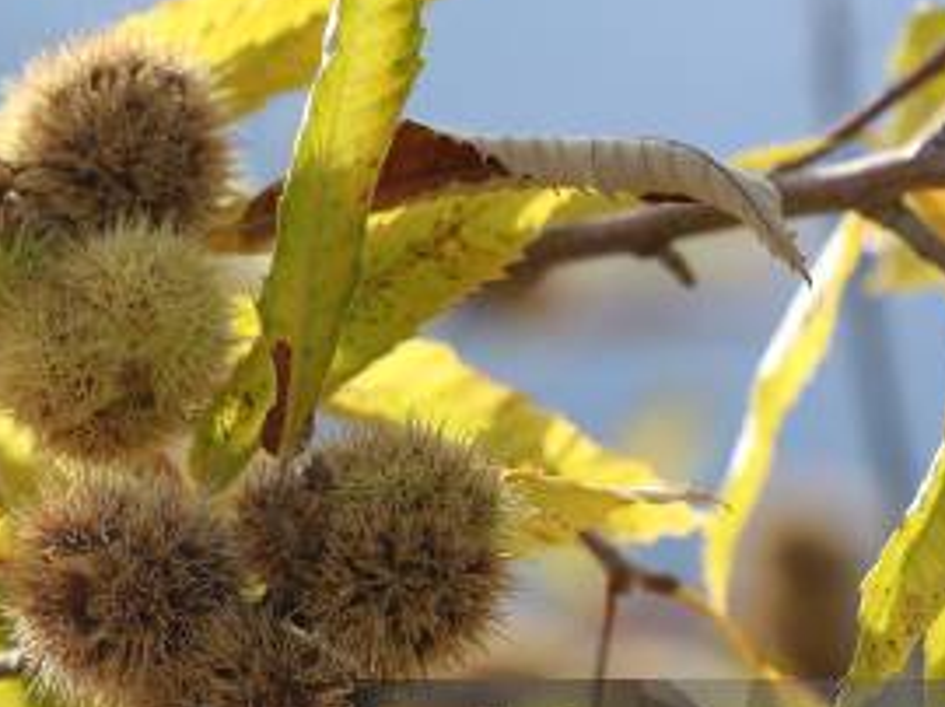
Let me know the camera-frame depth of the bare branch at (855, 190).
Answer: 91.6 centimeters
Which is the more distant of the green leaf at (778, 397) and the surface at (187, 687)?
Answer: The green leaf at (778, 397)
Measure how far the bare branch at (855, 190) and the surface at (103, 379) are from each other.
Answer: 21.2 centimeters
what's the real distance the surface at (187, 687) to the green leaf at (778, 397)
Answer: 25.3 centimeters
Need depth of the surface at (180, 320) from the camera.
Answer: 79.9 centimeters
